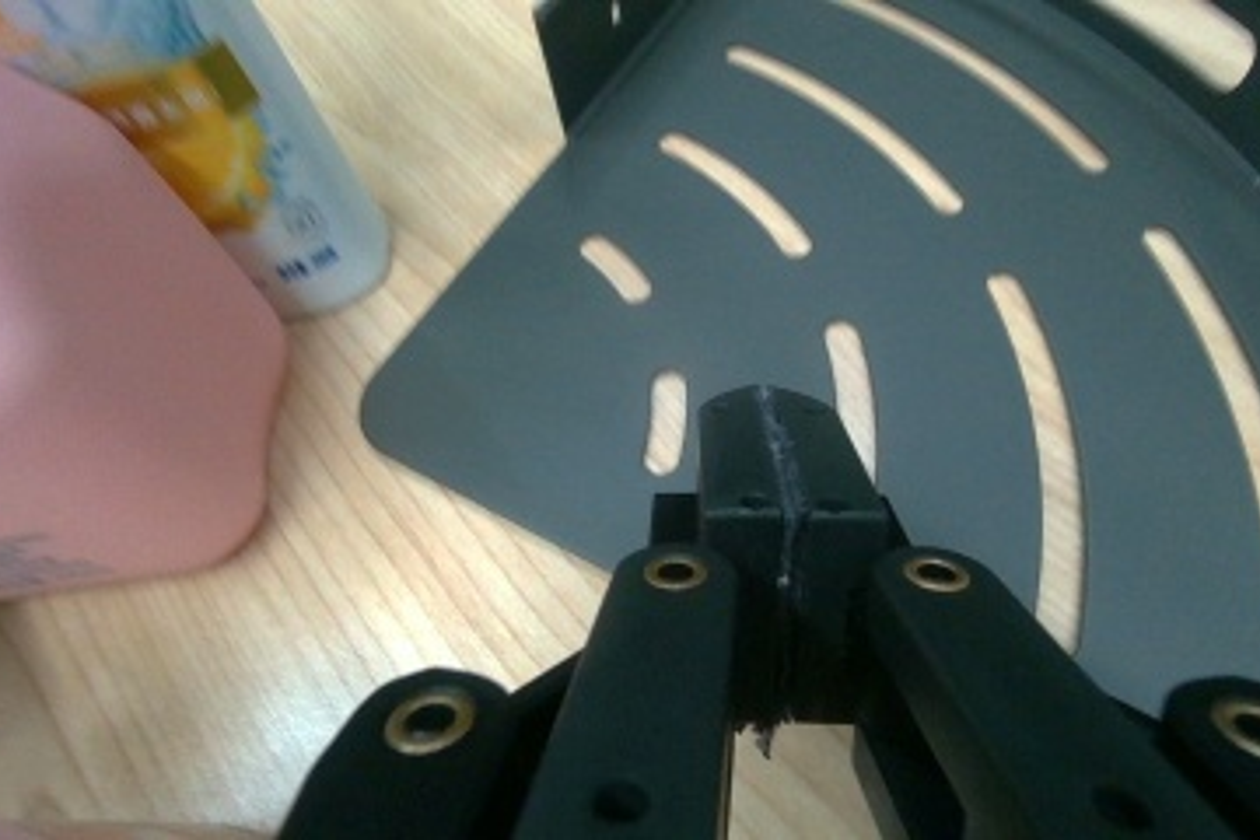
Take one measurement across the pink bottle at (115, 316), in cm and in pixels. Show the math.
Real size ≈ 8.3 cm
Endpoints: (115, 131), (115, 579)
Size in pixels = 579 - 131 = 448 px
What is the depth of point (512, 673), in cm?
14.2
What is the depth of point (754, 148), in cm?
20.1
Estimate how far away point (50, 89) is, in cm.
12.4
